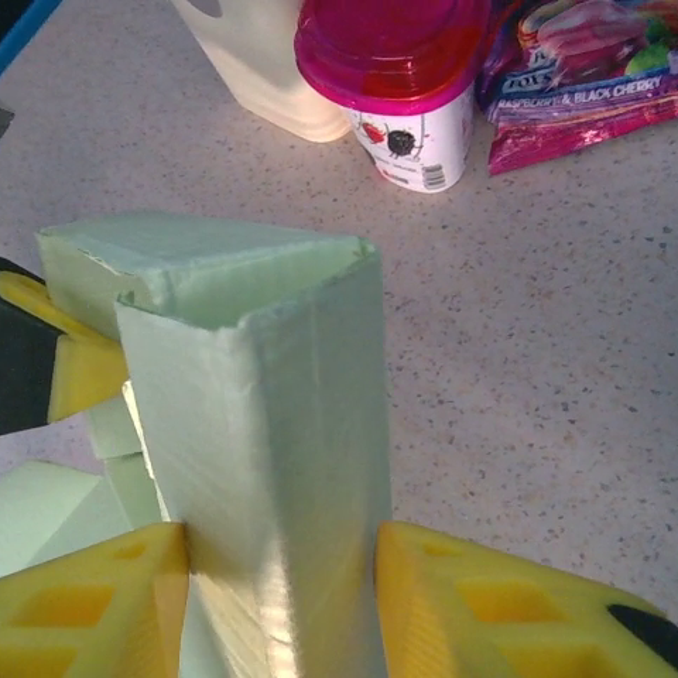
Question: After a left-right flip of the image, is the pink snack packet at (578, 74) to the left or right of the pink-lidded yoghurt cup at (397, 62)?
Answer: left

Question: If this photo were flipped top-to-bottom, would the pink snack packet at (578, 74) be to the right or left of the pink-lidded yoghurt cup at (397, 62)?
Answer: right

